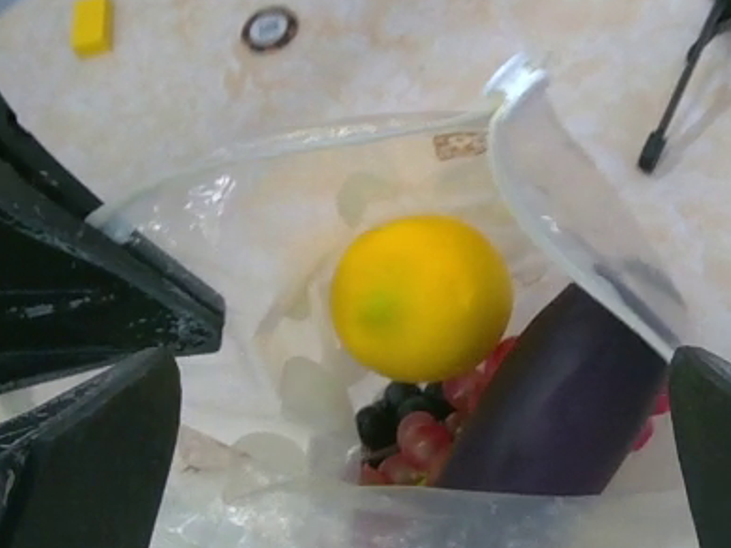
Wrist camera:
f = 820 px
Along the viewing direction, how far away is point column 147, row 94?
56.2 cm

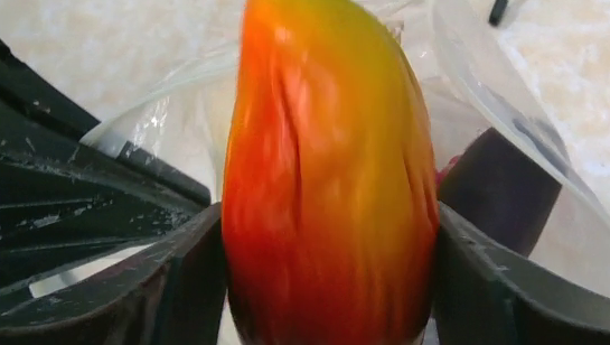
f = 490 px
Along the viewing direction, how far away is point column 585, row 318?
6.2 cm

